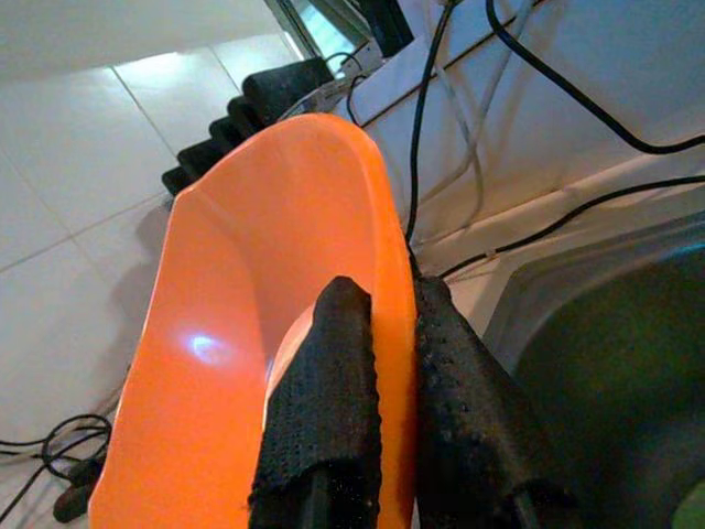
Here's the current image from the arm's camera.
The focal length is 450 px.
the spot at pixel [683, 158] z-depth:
35.7 centimetres.
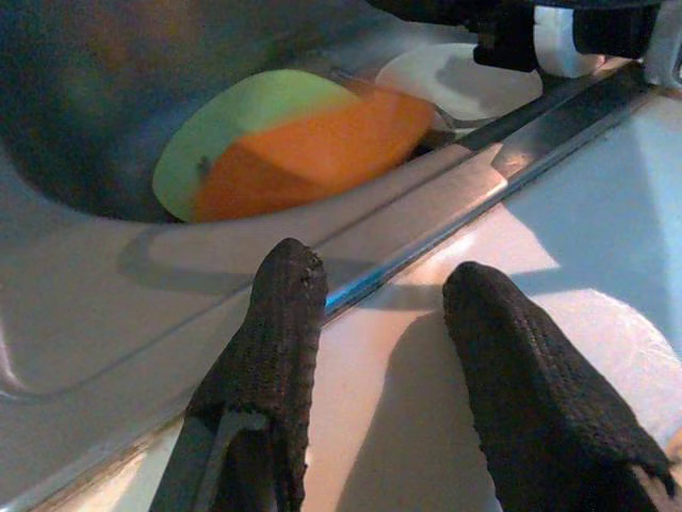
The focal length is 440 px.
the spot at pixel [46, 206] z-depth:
13.7 centimetres.
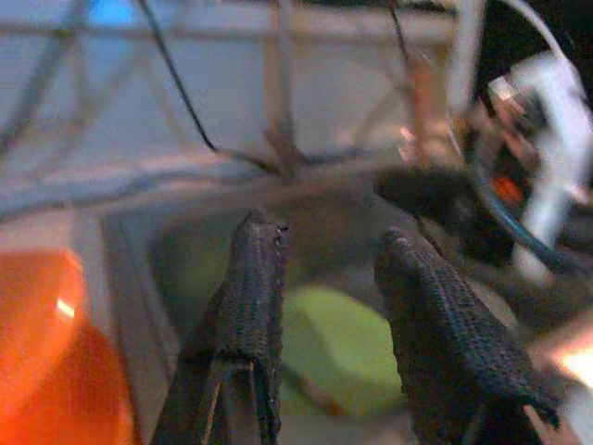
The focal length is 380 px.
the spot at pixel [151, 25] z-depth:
43.5 centimetres.
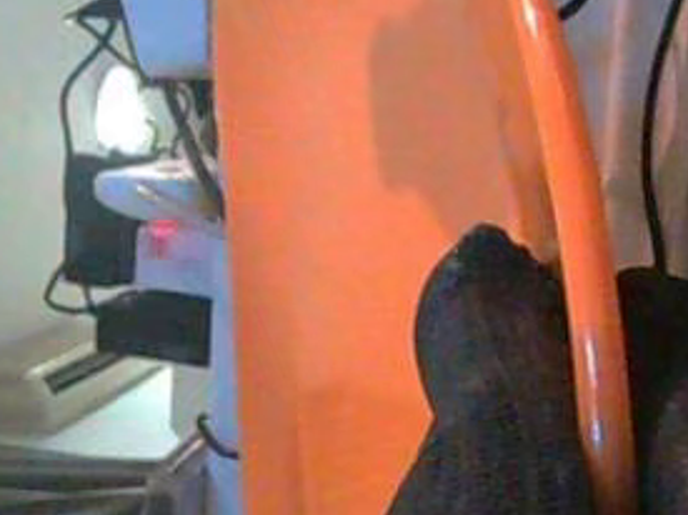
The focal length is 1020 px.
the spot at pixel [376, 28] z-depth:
17.6 centimetres.
